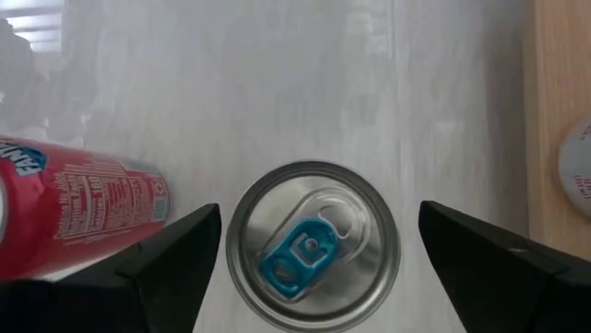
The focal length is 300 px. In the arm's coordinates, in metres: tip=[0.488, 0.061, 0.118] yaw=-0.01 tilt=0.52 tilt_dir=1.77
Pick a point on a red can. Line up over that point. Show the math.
Red can: at (85, 200)
Where the gripper would land: (326, 214)
Offset right in the picture ~ -0.107 m
Offset up in the picture ~ 0.006 m
Picture right, in the arm's axes = (cos(yaw), sin(yaw)) = (cos(-0.01), sin(-0.01)) = (1.000, -0.010)
Picture up, in the arm's axes = (-sin(yaw), cos(yaw)) = (0.010, 1.000)
Move = offset right * picture right + offset up * picture up = -0.107 * (1.000, -0.010) + 0.006 * (0.010, 1.000) = (-0.107, 0.007) m
Target = tip + move = (0.488, 0.061) + (-0.107, 0.007) = (0.381, 0.068) m
Length of the move = sqrt((-0.107)**2 + 0.007**2) = 0.107 m
Lined up before moving (within 0.02 m)? 0.107 >= 0.02, so no
